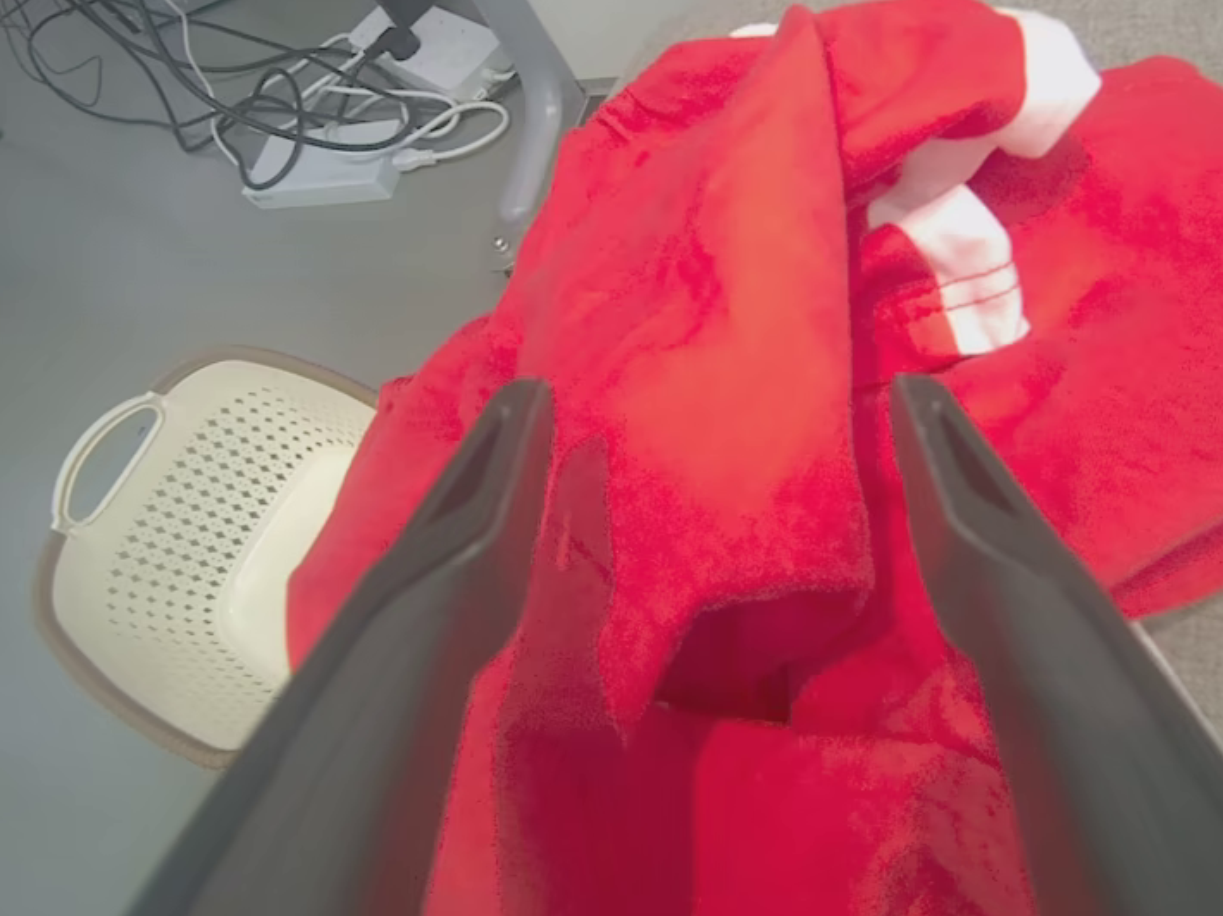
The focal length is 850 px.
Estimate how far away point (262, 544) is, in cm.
71.7
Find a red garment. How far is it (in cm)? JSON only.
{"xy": [870, 197], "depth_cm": 17.9}
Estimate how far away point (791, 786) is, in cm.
11.4
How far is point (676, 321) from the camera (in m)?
0.128
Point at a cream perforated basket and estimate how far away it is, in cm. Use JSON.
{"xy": [166, 567], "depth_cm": 65.5}
